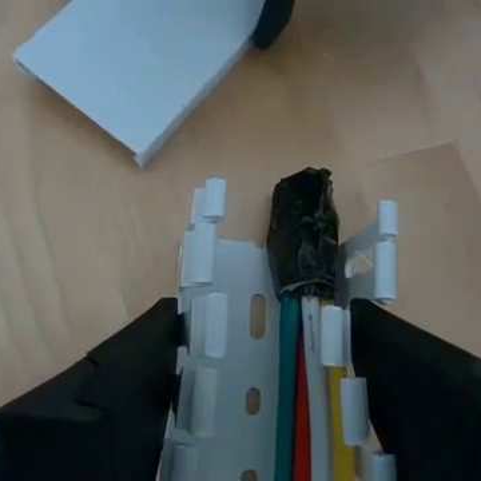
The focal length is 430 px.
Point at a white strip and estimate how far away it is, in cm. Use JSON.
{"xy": [353, 386], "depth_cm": 9.1}
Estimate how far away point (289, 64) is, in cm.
14.0
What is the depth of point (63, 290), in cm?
11.5
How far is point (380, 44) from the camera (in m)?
0.145
